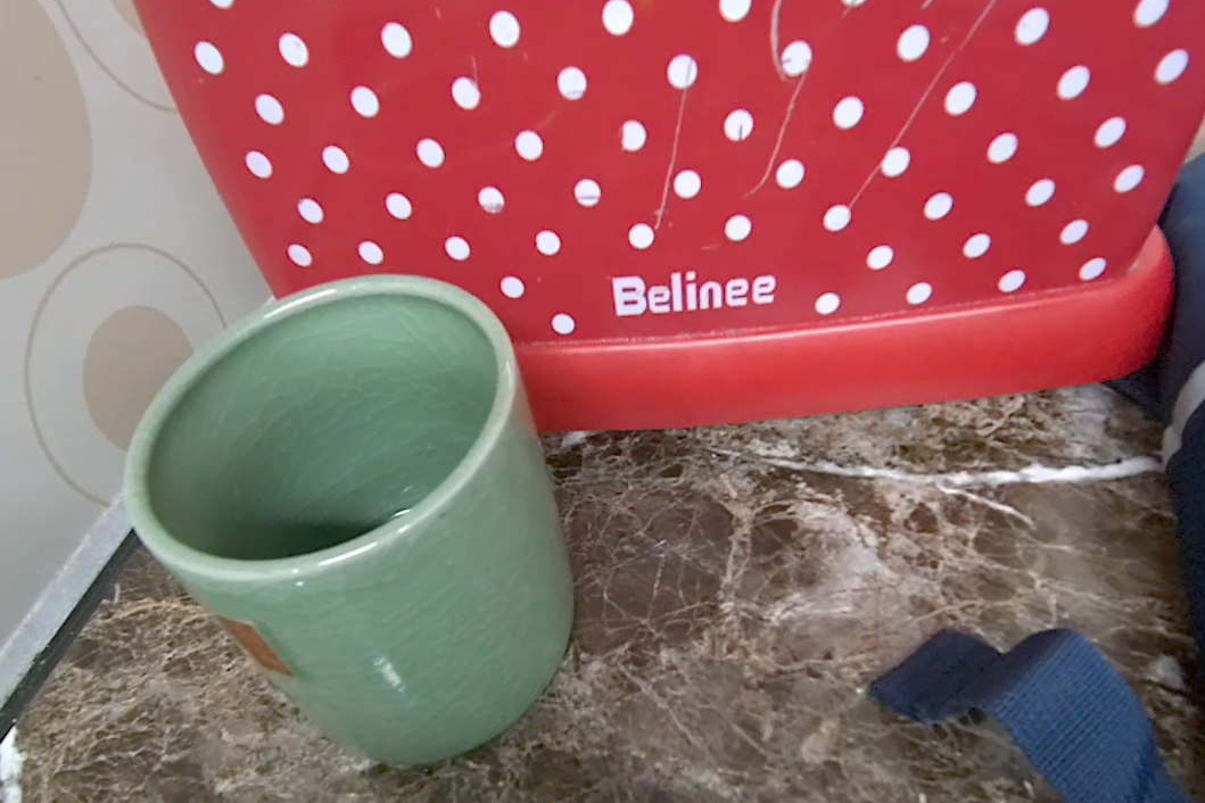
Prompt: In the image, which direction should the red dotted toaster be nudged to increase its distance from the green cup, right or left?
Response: right

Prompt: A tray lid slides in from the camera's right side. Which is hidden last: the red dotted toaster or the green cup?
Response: the green cup

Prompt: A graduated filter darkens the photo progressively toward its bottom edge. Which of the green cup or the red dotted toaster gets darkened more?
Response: the green cup

